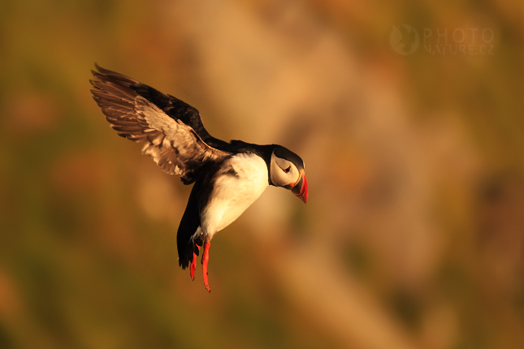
Relative to the camera, the puffin at pixel (x=195, y=159) sits at a depth of 37 in.
